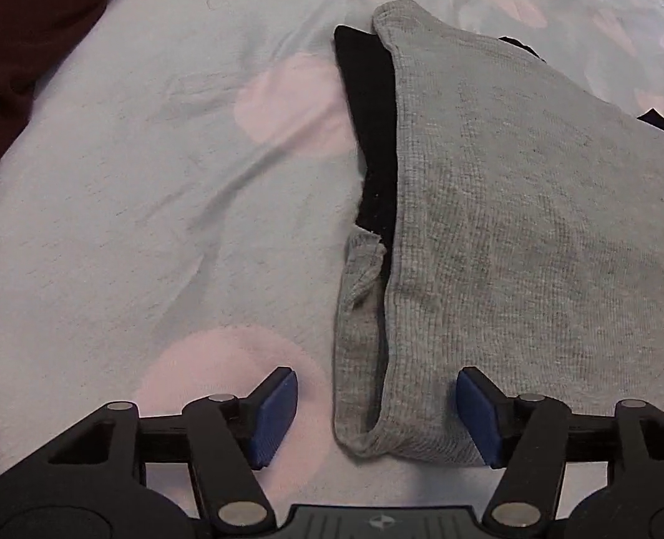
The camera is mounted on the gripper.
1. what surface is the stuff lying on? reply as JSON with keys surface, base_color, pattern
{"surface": "fabric sheet", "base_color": "pale grey-white", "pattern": "large pink spots"}
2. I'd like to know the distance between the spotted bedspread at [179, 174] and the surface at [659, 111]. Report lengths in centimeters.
44.0
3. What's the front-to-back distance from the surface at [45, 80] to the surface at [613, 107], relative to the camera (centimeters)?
10.3
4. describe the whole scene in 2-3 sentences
The view looks down past an open black gripper with blue pads at a folded grey ribbed cloth, with black fabric peeking out at its edges. It lies on a pale sheet with pink spots. A bit of dark reddish-brown fabric shows in the top left corner.
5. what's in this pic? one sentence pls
A robot gripper with blue finger pads is held open over a folded grey ribbed piece of fabric, with some black fabric showing from under it.
